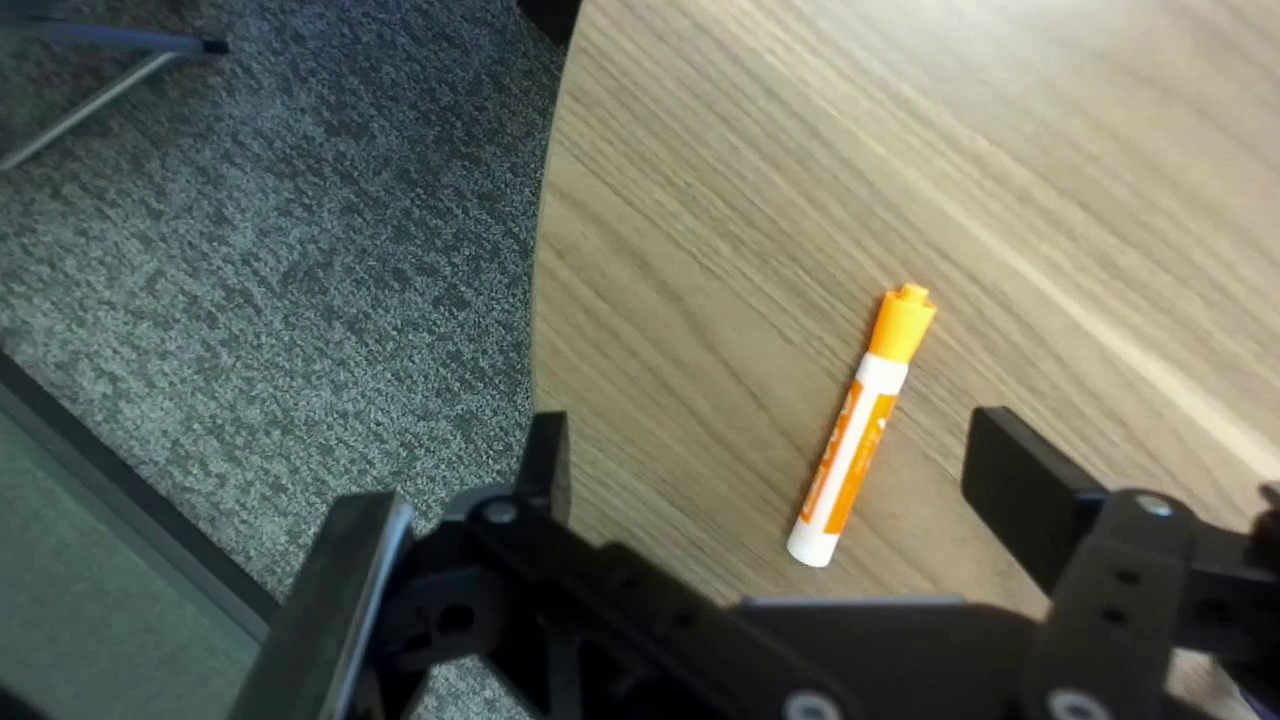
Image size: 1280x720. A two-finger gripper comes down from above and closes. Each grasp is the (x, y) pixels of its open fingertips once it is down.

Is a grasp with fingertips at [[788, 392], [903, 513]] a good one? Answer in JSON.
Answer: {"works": true}

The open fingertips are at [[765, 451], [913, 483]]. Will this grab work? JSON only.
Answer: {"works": true}

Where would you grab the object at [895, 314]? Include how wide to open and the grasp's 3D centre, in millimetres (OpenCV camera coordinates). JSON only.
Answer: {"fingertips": [[781, 421], [919, 473]], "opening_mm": 60, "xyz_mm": [86, 35, 308]}

